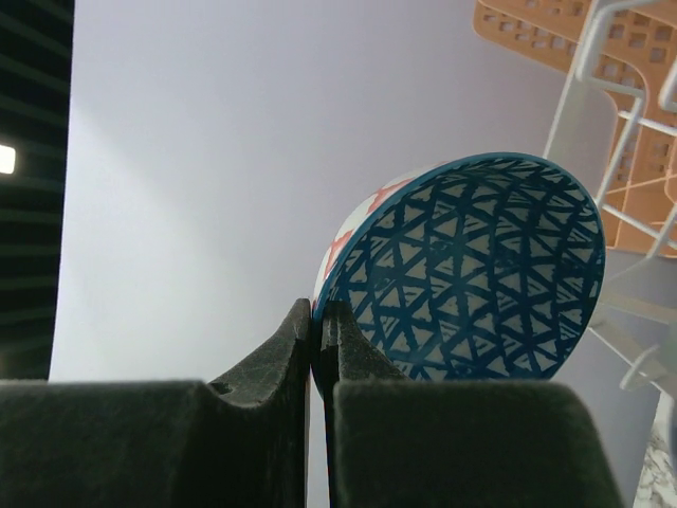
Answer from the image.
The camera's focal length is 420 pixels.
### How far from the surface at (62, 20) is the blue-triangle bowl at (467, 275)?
235.6 centimeters

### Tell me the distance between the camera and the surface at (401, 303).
19.3 centimeters

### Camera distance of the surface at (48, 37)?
181.1 centimeters

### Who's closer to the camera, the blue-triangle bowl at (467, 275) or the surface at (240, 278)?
The blue-triangle bowl at (467, 275)

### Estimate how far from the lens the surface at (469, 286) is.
19.7 centimeters

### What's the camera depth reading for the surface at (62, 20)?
184.5 centimeters

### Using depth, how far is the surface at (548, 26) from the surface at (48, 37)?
216.7 centimeters

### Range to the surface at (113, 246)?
70.8 centimeters

